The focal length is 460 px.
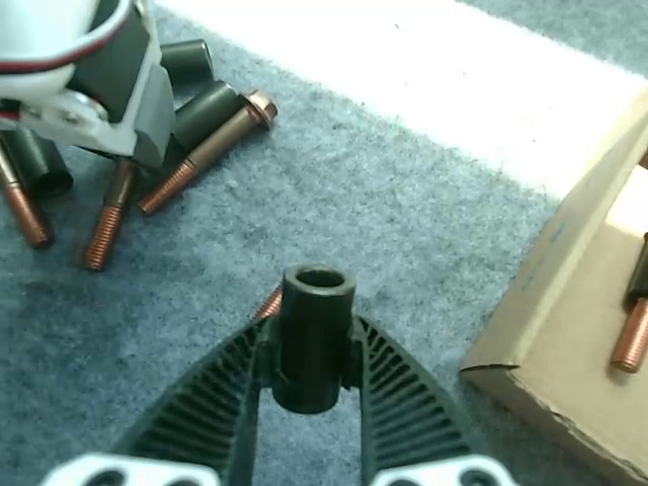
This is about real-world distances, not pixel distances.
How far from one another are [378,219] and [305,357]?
0.330 ft

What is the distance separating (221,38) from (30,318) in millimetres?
157

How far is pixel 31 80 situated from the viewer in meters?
0.107

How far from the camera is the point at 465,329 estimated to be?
0.624ft

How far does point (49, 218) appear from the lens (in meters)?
0.199

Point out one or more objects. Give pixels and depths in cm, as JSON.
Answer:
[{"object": "dark metal tube sleeve", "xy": [316, 305], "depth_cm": 11.2}]

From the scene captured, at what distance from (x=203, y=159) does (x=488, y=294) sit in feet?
0.450

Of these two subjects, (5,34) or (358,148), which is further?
(358,148)

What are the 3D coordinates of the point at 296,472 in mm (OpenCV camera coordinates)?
(-15, 85, 171)

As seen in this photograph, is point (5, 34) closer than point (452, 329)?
Yes

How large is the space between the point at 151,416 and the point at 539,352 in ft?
0.513

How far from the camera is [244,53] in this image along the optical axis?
231mm

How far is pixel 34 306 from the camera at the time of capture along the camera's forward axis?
0.187 metres

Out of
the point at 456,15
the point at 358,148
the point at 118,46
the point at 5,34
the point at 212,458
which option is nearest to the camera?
the point at 212,458

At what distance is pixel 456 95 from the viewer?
22.8 centimetres

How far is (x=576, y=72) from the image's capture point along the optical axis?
23.5 centimetres

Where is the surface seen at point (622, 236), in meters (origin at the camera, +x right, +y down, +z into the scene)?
(0.129, -0.003, 0.206)

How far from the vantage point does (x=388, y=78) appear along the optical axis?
229mm
